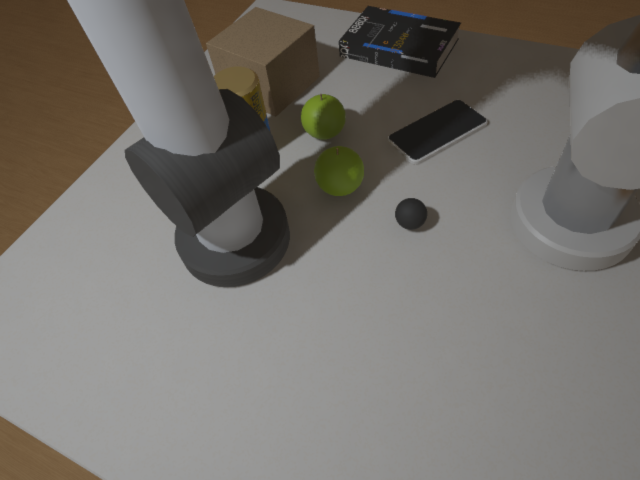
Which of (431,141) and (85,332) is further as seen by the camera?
(431,141)

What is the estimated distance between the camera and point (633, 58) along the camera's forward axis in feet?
1.29

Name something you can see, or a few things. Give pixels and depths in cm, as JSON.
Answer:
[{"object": "phone", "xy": [436, 131], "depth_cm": 69.4}, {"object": "box", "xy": [270, 54], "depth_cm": 69.7}]

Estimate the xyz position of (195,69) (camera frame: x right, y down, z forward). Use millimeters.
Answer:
(-106, -145, 406)

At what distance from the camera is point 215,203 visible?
0.47 m

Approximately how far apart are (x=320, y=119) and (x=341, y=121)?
0.03 metres

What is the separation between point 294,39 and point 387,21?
0.702 ft

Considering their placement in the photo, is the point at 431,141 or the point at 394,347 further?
the point at 431,141

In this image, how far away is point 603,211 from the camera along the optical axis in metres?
0.50

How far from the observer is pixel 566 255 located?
532 millimetres

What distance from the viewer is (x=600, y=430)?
449 mm

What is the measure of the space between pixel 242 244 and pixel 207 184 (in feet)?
0.41

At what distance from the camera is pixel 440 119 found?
27.89 inches

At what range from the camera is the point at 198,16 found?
2254 mm

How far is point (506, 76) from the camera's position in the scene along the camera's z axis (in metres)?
0.77

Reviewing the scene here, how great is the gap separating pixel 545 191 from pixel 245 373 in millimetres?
409

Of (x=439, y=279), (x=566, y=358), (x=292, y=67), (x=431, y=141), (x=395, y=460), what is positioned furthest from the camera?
(x=292, y=67)

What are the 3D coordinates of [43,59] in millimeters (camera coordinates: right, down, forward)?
(-1246, -813, 2155)
